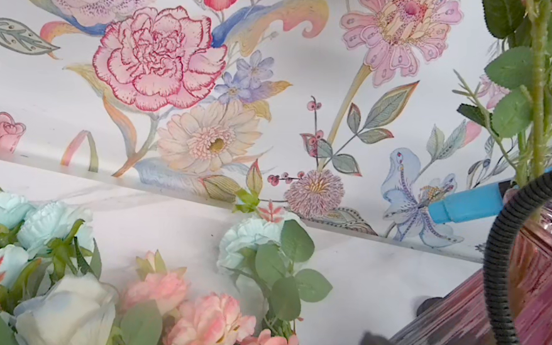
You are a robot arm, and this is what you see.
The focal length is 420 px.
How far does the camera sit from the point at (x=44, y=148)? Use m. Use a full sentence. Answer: Measured from the camera, the point at (x=44, y=148) is 0.490m away.
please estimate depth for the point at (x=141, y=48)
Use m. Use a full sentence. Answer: The camera sees the point at (x=141, y=48) at a depth of 0.470m.
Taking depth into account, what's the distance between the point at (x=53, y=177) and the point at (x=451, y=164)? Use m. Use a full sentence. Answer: The real-world distance between the point at (x=53, y=177) and the point at (x=451, y=164) is approximately 0.578m.
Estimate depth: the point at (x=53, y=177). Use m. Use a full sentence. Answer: The distance from the camera to the point at (x=53, y=177) is 0.464m.
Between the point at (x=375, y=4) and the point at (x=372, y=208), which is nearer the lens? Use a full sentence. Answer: Between the point at (x=372, y=208) and the point at (x=375, y=4), the one more in the foreground is the point at (x=375, y=4).
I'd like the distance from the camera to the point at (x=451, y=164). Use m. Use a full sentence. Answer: The point at (x=451, y=164) lies at roughly 0.734m from the camera.
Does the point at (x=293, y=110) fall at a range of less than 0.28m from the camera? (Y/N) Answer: N
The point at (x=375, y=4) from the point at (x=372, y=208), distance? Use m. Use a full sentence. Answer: distance from the point at (x=375, y=4) to the point at (x=372, y=208) is roughly 0.304m
